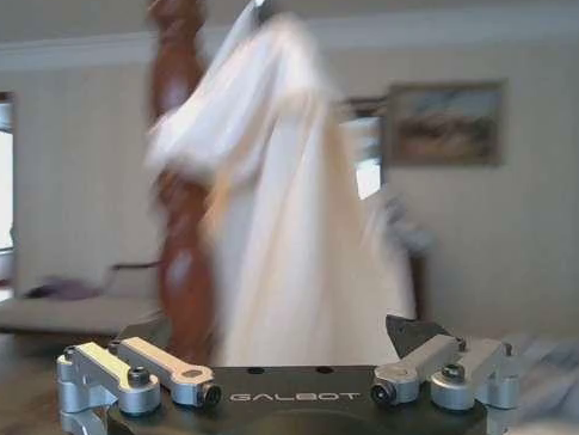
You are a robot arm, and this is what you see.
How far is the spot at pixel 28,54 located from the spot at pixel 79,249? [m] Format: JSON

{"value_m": 1.59}

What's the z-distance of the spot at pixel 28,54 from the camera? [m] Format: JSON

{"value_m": 3.55}

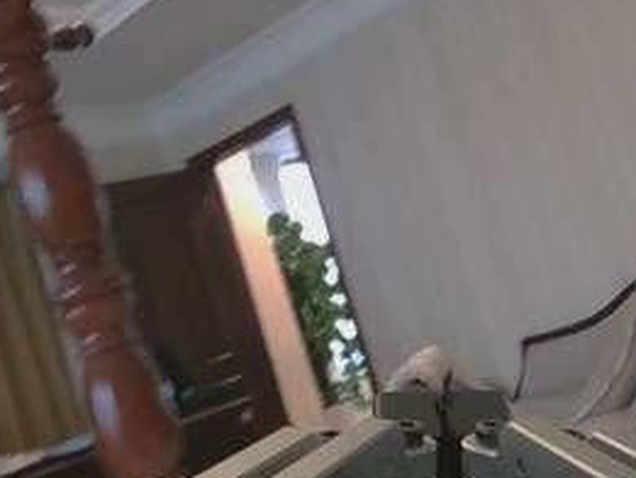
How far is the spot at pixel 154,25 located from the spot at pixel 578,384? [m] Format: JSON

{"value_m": 2.48}

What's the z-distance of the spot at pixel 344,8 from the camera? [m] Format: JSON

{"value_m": 4.68}

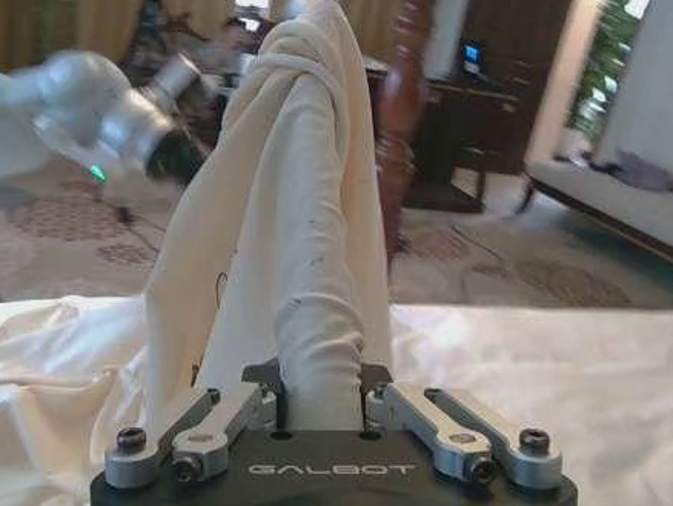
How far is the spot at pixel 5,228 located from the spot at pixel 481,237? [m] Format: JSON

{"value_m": 2.60}

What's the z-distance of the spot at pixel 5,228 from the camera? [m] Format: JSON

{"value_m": 2.44}

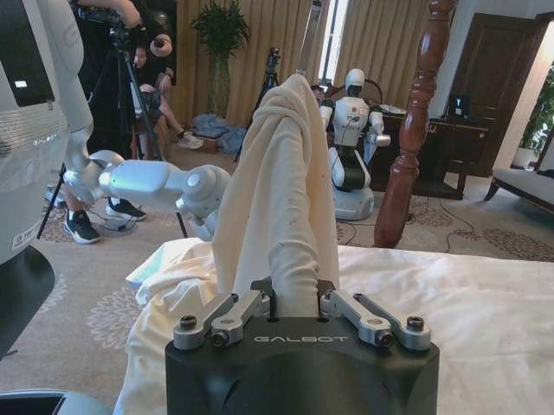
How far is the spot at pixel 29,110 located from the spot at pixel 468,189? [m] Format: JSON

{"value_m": 4.66}

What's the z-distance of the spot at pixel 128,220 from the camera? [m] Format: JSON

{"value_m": 2.19}

